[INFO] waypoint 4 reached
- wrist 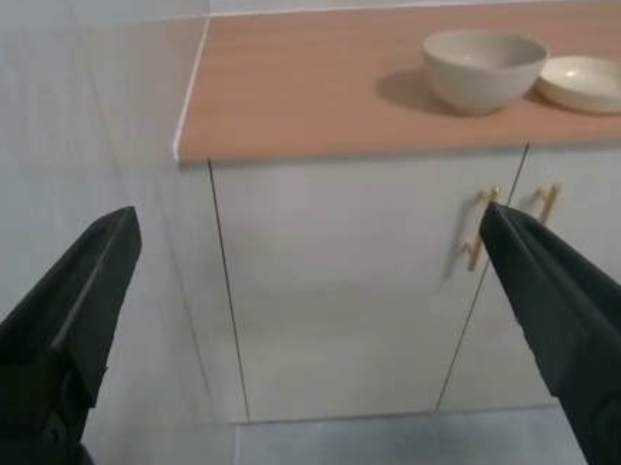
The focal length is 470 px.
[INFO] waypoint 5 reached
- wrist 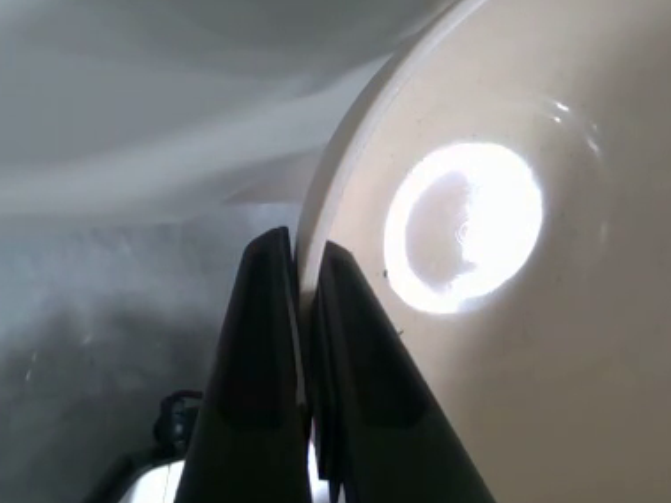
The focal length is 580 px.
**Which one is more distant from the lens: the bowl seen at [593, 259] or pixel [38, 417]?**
Pixel [38, 417] is the farther one.

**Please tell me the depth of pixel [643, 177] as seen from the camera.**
Approximately 6.8 in.

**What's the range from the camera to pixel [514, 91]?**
I'd say 6.1 in.

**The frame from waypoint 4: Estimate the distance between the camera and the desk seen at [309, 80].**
26.7 in from the camera.

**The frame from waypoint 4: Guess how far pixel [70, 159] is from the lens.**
Estimated at 9.3 in.

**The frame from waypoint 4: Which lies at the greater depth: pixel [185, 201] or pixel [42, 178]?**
Pixel [185, 201].

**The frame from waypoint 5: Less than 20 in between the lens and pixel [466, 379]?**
yes

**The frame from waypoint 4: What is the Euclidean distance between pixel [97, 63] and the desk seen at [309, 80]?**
~17.2 in

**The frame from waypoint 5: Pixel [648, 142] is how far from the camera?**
Somewhere near 6.6 in.

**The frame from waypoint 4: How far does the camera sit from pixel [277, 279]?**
Close to 26.8 in.

